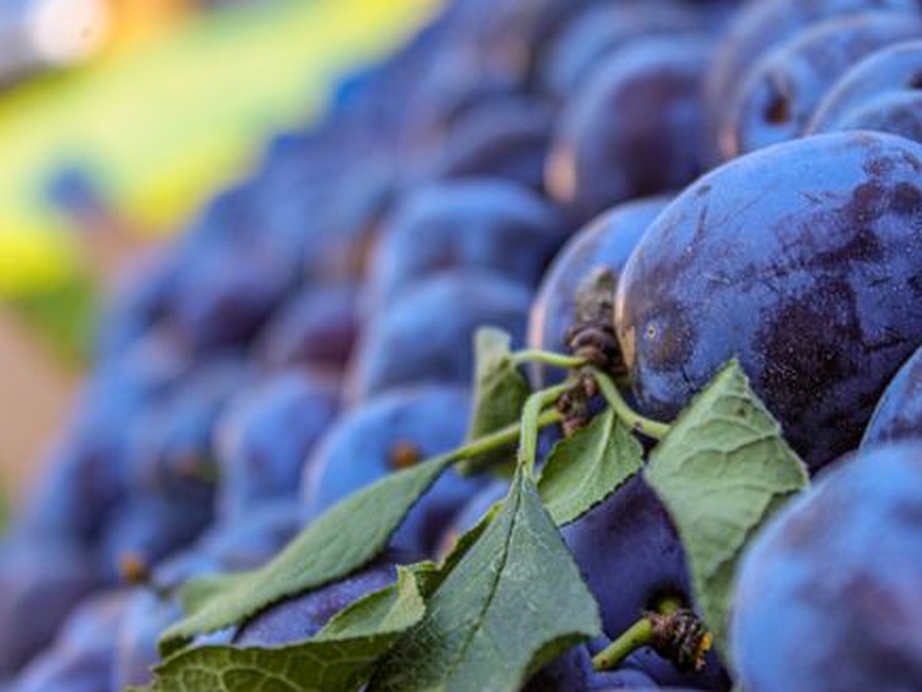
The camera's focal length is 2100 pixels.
Prompt: I need to know: is the ripe dark blue plum seen at [802, 280] nearer the camera than the leaf stem seen at [502, 439] is? Write 1 for yes and 0 for no.
Response: 1

Prompt: Of the green leaf seen at [309, 555] and point [732, 426], which sits deeper in the scene? Use a full sentence.
Response: Ranking the green leaf seen at [309, 555] and point [732, 426] by depth, the farther comes out as the green leaf seen at [309, 555].

Prompt: What's the range from the camera to point [865, 536]? Measure in cm. No need to be exact. Use a full sentence.
Response: The camera's distance to point [865, 536] comes out to 18 centimeters.

Prompt: Roughly how far is the ripe dark blue plum seen at [802, 280] from the leaf stem seen at [502, 439] in the actual scene? Measure in cm. No need to be exact. Use a full sentence.
Response: Between the ripe dark blue plum seen at [802, 280] and the leaf stem seen at [502, 439], the distance is 5 centimeters.

Prompt: How far is point [483, 589] from me, looking through this camera? Measure in cm. No need to be exact. Use a full sentence.
Response: In camera coordinates, point [483, 589] has a depth of 22 centimeters.

Prompt: Depth to point [798, 185], please. Measure in cm. No need to be exact. Use a full sentence.
Response: The camera is separated from point [798, 185] by 23 centimeters.

